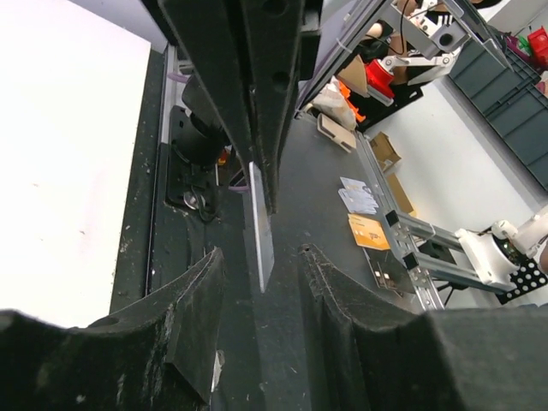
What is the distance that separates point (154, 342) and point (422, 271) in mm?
711

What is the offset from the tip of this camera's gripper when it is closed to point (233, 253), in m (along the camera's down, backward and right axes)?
(0.038, -0.284, -0.049)

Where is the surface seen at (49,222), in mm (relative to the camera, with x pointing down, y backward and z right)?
(12, -322, -220)

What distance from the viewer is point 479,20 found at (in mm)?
476

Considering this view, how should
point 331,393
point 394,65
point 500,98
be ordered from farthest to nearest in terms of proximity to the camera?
point 500,98
point 394,65
point 331,393

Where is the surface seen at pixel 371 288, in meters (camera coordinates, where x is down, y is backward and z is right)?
(0.134, -0.567, 0.161)

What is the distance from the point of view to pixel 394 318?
6.7 cm

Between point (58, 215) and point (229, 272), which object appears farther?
point (229, 272)

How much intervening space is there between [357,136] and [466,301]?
1637mm

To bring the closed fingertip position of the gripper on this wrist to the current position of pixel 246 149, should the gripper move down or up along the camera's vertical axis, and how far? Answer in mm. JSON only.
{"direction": "up", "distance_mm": 48}

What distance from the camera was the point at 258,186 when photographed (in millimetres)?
175

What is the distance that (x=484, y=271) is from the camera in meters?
0.811

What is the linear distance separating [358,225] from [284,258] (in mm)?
230

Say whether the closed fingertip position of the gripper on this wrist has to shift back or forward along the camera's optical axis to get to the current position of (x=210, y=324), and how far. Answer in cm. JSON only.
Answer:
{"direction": "back", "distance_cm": 3.8}

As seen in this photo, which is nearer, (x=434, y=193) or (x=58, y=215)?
(x=58, y=215)

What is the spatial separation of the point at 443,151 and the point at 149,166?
248.3 cm

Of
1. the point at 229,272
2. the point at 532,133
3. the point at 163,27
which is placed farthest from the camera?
the point at 532,133

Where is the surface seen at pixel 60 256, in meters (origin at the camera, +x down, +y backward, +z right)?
(0.044, -0.310, -0.202)

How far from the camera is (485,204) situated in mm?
2128

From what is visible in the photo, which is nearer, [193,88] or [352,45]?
[193,88]

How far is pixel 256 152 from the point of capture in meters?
0.169

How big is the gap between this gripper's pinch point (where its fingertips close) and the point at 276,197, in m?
0.044

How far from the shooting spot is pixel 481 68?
2245 millimetres

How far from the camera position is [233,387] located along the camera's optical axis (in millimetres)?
333

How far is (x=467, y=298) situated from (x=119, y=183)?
221.5cm

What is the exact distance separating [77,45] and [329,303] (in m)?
0.580

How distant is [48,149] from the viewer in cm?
36.7
